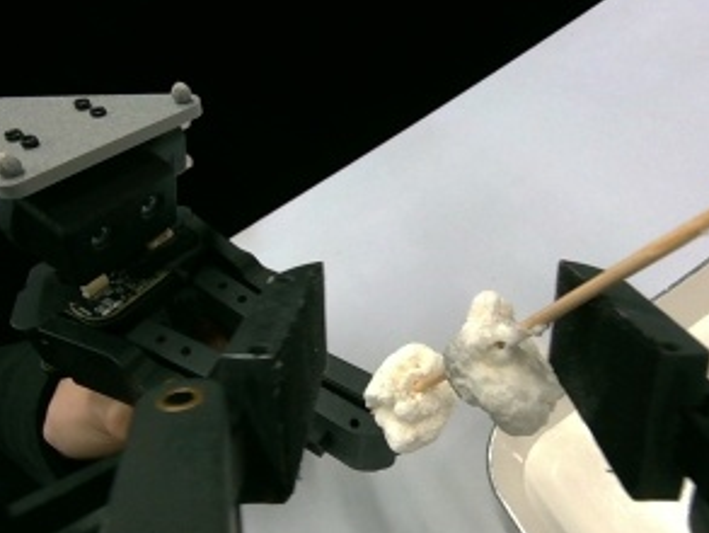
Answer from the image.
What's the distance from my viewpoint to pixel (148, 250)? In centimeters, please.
19cm

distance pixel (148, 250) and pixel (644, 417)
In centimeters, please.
16cm

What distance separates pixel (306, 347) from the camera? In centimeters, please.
9cm

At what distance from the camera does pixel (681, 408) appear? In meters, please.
0.07m

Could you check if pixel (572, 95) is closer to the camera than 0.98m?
yes

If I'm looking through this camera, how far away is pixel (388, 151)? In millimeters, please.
495mm

